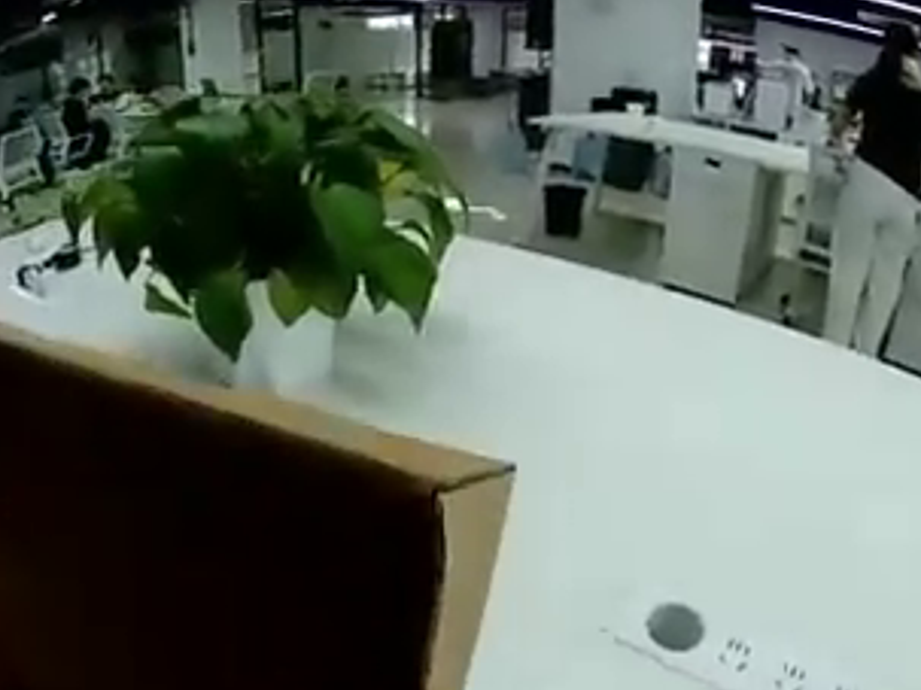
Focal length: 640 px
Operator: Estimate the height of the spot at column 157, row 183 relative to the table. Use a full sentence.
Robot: Relative to the table, the height of the spot at column 157, row 183 is 233 millimetres.
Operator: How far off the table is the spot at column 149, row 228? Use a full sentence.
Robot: Measured up from the table, the spot at column 149, row 228 is at 192 millimetres.
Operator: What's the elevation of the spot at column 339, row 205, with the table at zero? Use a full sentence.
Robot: The spot at column 339, row 205 is 200 millimetres above the table.
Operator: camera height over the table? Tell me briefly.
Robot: The camera is 318 millimetres above the table.
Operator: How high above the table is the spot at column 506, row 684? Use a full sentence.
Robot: The spot at column 506, row 684 is 0 millimetres above the table.
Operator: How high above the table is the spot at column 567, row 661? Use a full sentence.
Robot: The spot at column 567, row 661 is 0 millimetres above the table.
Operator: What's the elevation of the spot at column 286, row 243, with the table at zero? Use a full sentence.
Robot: Relative to the table, the height of the spot at column 286, row 243 is 165 millimetres.
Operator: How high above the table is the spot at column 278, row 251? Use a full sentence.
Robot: Relative to the table, the height of the spot at column 278, row 251 is 160 millimetres.
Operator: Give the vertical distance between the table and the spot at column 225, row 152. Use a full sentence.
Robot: The spot at column 225, row 152 is 251 millimetres above the table.
